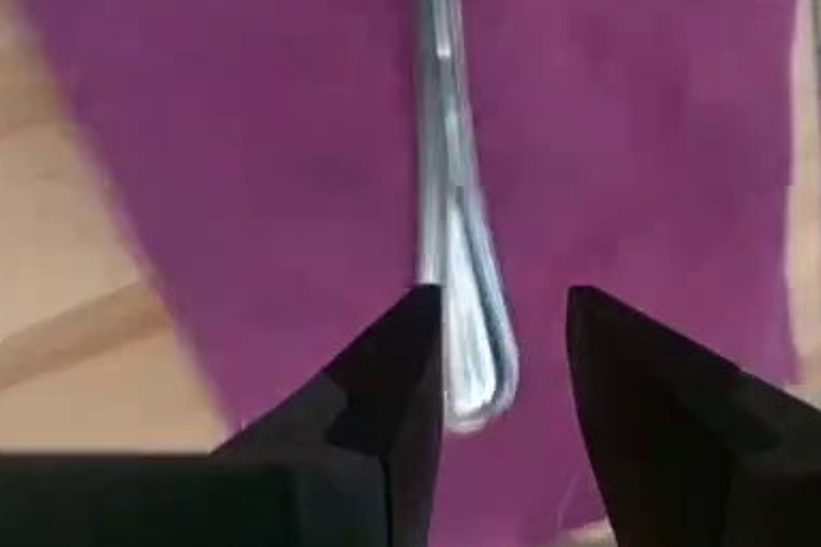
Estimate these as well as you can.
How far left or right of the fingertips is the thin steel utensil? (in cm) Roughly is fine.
1cm to the left

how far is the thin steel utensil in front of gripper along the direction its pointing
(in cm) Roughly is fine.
3cm

